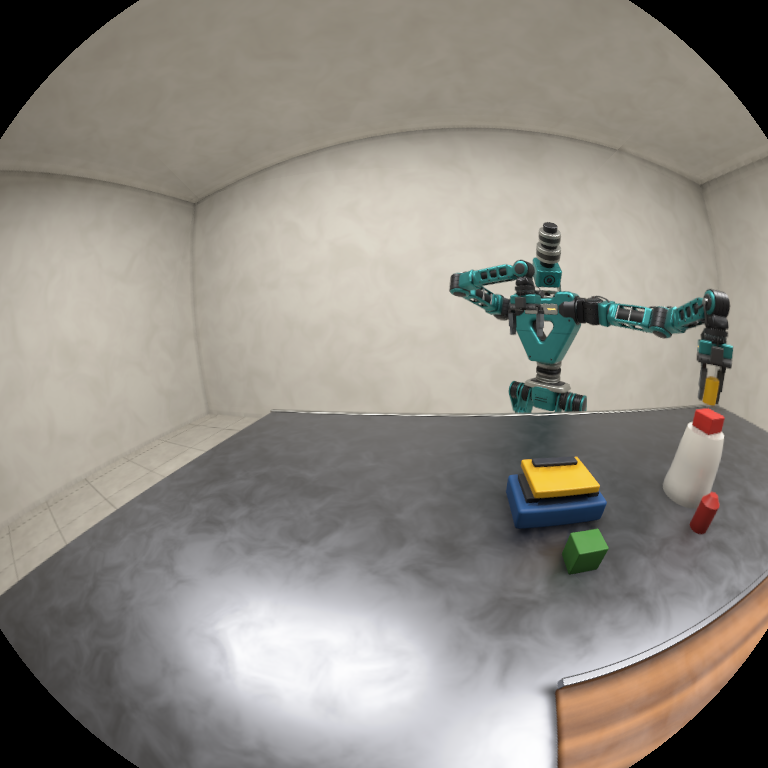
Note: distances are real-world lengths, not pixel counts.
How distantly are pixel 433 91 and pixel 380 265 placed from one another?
6.315 ft

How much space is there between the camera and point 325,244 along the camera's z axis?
105.01 inches

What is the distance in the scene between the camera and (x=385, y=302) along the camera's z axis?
8.834 feet

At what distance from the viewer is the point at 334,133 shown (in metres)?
2.08

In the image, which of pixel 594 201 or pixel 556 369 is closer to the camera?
pixel 556 369

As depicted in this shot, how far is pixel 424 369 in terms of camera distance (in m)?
2.77

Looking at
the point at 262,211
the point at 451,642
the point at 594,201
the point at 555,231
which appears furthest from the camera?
the point at 262,211

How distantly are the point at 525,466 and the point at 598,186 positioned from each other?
345.2 cm

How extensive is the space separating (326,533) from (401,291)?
2.55 meters

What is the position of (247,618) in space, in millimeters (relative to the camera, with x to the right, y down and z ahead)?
(-156, 267, 204)

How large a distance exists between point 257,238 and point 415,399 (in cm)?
272.4

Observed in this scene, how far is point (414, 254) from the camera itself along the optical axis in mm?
2506

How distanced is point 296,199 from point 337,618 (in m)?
3.52

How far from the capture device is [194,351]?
335.3cm

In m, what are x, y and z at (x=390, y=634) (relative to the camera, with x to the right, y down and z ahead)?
(0.007, 0.258, 0.199)

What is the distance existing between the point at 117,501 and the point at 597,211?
5.38m

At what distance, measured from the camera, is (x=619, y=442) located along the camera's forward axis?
1.646 ft

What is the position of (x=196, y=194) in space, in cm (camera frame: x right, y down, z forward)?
(-271.2, -274.1, 263.6)

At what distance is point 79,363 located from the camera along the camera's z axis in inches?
62.42

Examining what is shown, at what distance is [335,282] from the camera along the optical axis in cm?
275.1

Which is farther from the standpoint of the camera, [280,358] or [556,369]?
[280,358]

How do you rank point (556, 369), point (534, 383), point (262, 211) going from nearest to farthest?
1. point (556, 369)
2. point (534, 383)
3. point (262, 211)
